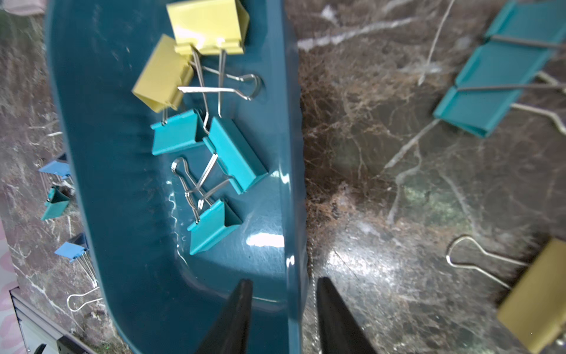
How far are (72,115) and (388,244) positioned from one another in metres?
0.225

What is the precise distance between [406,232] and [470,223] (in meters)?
0.032

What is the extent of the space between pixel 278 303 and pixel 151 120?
7.18 inches

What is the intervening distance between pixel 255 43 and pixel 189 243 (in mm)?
172

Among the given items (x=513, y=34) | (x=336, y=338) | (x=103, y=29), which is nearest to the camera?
(x=336, y=338)

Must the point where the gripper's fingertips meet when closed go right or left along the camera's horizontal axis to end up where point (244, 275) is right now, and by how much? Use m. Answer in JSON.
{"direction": "left", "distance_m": 0.032}

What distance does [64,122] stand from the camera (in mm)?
128

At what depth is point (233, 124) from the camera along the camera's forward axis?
0.151 metres

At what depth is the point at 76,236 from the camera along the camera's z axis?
0.921 feet

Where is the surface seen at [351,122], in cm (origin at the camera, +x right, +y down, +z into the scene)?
(4.6, -3.3, 12.9)

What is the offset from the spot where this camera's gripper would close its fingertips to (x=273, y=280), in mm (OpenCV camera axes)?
(-6, 28, 68)

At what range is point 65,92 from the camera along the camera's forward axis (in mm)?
127

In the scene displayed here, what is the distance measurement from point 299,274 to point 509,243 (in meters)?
0.121

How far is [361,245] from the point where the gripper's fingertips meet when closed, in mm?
73

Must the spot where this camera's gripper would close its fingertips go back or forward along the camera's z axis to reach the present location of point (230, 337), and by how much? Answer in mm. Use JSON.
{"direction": "back", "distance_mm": 33}

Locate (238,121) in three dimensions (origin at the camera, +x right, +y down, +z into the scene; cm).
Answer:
(-3.3, -4.0, 15.3)

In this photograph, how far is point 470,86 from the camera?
3.80 inches

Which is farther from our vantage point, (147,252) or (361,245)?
(147,252)

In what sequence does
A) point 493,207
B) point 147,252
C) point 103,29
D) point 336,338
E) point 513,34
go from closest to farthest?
point 336,338, point 513,34, point 493,207, point 103,29, point 147,252

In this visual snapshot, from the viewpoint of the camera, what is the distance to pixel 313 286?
16.1 centimetres

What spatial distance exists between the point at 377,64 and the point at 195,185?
0.535 feet

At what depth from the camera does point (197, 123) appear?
152 millimetres

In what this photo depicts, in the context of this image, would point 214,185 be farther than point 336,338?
Yes

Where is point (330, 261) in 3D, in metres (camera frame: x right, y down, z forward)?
(0.038, 0.060, 0.152)

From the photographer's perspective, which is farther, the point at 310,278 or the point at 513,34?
the point at 310,278

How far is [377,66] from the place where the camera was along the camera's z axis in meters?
0.118

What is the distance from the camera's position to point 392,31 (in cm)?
11.2
